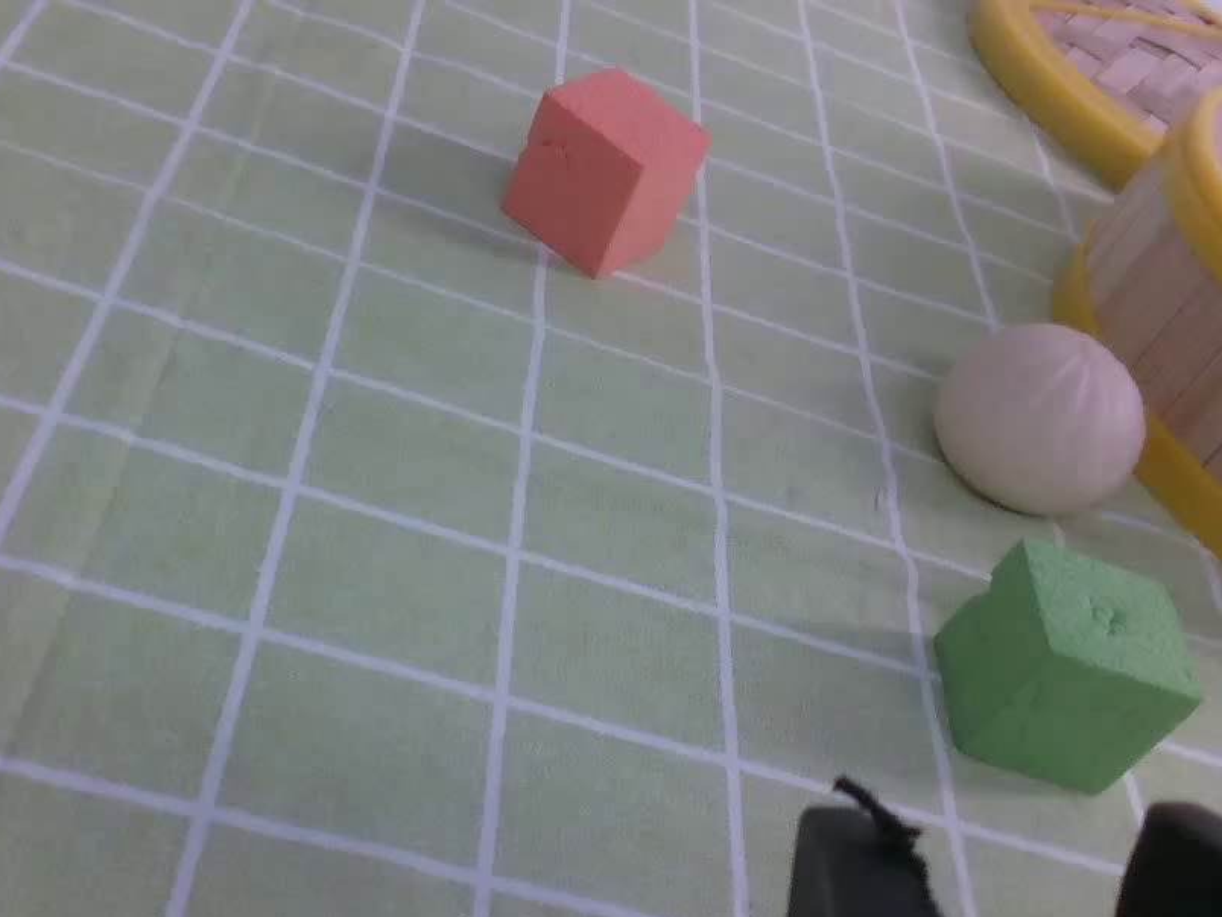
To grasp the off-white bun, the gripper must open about 0.051 metres.
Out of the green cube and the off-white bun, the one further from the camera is the off-white bun.
